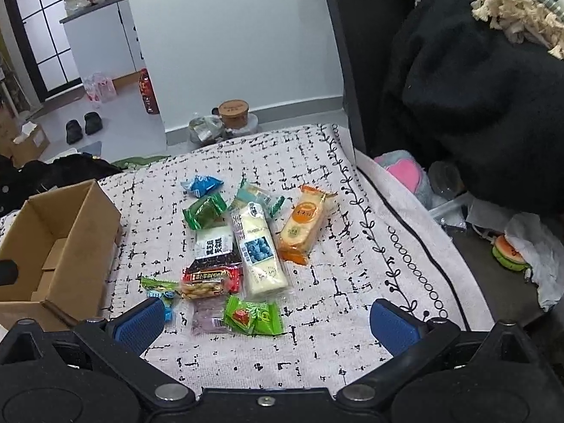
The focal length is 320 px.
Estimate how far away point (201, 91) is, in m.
1.436
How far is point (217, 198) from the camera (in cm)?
42.3
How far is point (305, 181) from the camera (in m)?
0.483
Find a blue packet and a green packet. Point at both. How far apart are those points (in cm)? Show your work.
Blue packet: pixel (201, 185), depth ≈ 48.1 cm
Green packet: pixel (206, 210), depth ≈ 41.0 cm
Gap across the image ≈ 4.6 cm
Depth gap = 48.1 - 41.0 = 7.1 cm
Total distance = √(gap across the image² + depth gap²) = √(4.6² + 7.1²) = 8.5 cm
